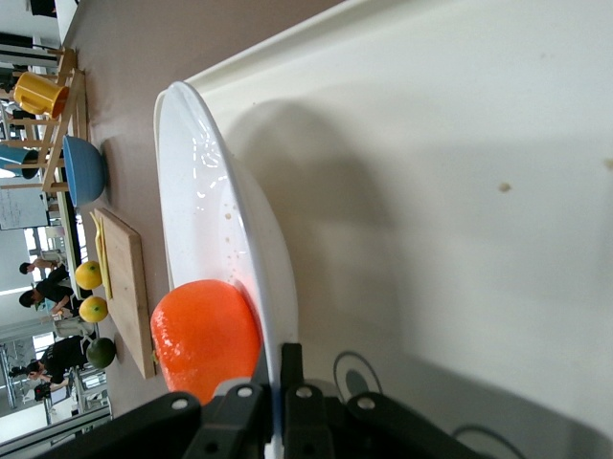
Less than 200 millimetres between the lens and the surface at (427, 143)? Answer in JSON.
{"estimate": true}

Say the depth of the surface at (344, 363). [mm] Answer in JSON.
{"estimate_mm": 183}

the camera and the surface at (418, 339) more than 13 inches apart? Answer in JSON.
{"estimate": false}

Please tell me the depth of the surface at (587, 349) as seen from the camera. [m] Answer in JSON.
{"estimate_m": 0.096}

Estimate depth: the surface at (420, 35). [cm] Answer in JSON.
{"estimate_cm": 12.6}

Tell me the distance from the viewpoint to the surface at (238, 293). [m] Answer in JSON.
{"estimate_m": 0.228}

